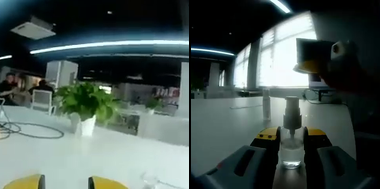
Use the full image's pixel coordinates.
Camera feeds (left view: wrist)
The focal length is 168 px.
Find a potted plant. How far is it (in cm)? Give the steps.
Location: (85, 104)
Edge pixels: (68, 86), (100, 121)
Apparent size = √((100 - 68)² + (121 - 86)²) = 47 px
Physical size ≈ 27.7 cm
Depth = focal length · physical size / apparent size = 168 · 27.7 / 47 = 99.0 cm
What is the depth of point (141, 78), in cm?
471.9
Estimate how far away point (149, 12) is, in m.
2.573
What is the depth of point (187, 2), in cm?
192.9
